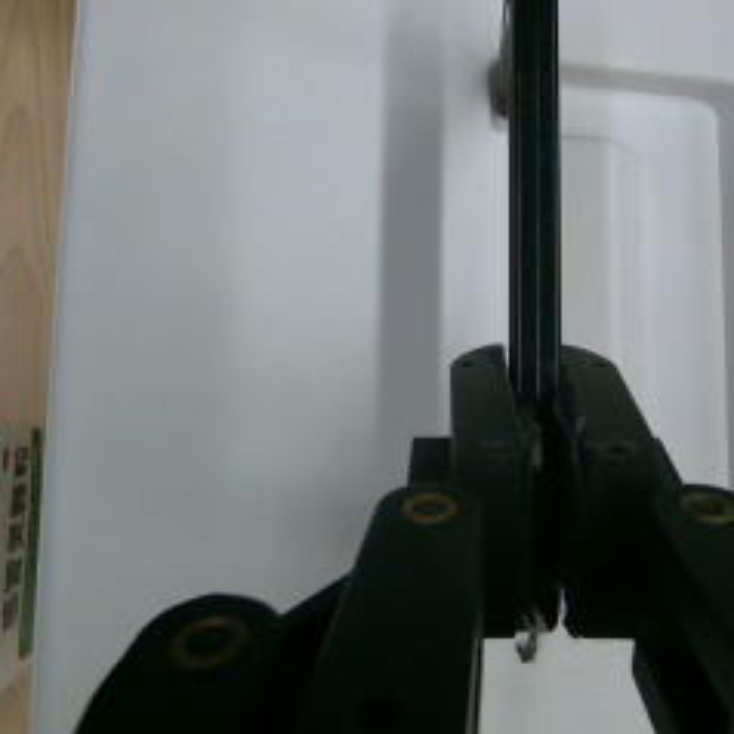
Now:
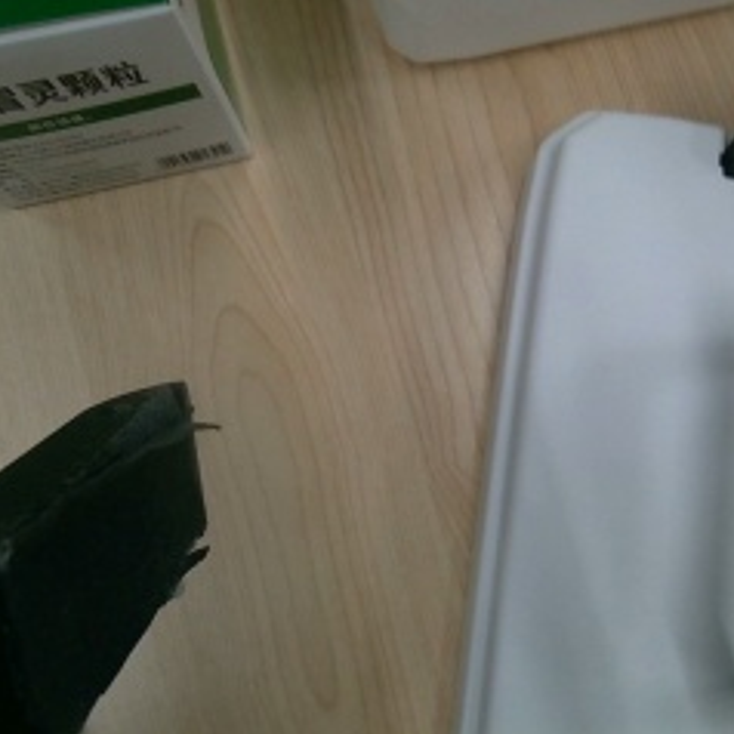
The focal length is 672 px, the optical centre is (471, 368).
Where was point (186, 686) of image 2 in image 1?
out of view
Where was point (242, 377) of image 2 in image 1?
out of view
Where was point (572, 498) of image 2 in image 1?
out of view
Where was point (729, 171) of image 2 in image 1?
out of view
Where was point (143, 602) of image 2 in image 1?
on the gripper
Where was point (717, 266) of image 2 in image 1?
out of view
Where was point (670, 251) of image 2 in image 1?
out of view
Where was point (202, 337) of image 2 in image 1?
out of view
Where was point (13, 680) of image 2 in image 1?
on the gripper
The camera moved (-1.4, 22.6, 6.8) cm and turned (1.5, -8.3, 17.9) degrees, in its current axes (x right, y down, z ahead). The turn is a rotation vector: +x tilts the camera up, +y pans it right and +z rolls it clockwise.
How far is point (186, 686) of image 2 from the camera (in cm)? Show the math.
In image 1: out of view, so can't triangulate
Depth by eye ≈ 19.5 cm
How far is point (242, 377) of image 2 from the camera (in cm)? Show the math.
In image 1: out of view, so can't triangulate
Depth by eye ≈ 20.9 cm
